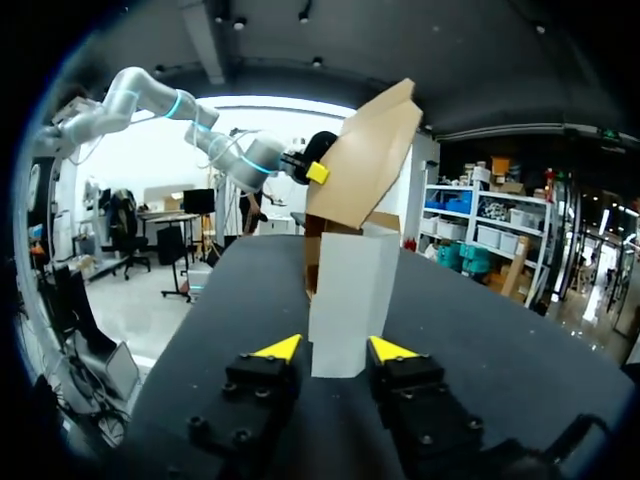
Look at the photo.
What's the z-distance of the lid at x=365, y=161 from the camera?
(A) 3.7 in
(B) 10.1 in
(C) 7.2 in
(D) 5.2 in

(C)

The surface at x=280, y=317 — depth?
(A) 10.9 in
(B) 19.4 in

(A)

Range to the surface at x=429, y=186?
(A) 36.8 in
(B) 128.3 in
(C) 68.8 in
(D) 239.5 in

(B)

Quick one: depth of the surface at x=238, y=93?
(A) 51.1 in
(B) 85.4 in
(C) 30.6 in
(D) 18.3 in

(B)

Say how far the surface at x=331, y=395 is from the lid at x=365, y=161.
(A) 13.2 in
(B) 8.5 in

(B)

